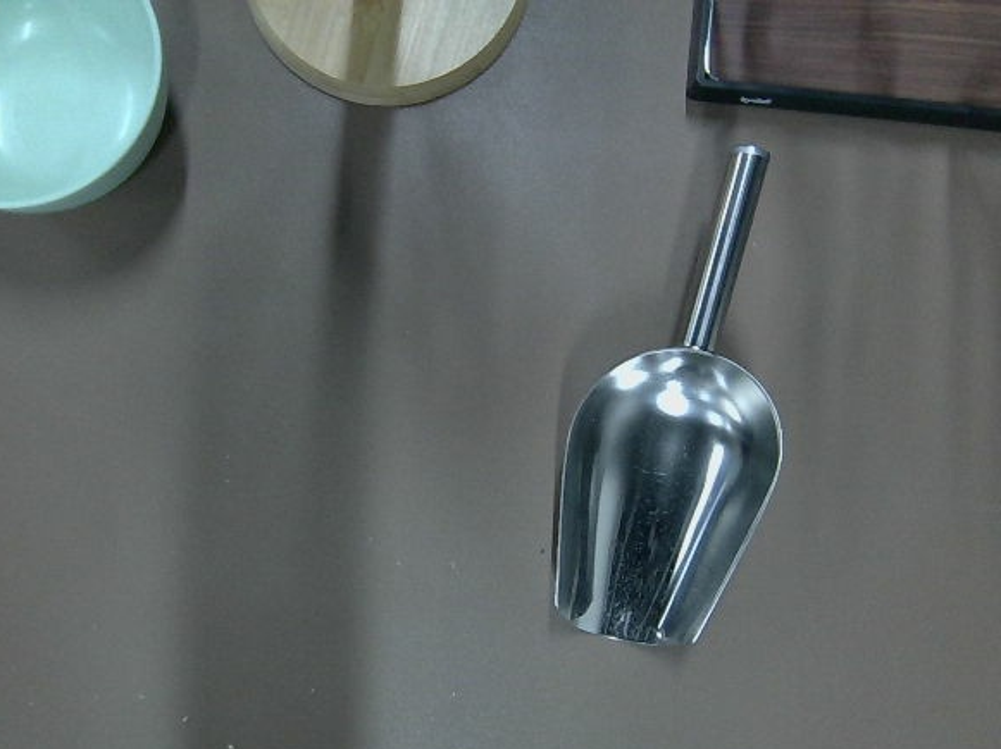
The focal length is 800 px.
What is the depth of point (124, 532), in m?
0.401
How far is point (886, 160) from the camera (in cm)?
41.3
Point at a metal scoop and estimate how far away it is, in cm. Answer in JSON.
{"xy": [674, 451], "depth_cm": 37.0}
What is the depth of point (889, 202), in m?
0.411
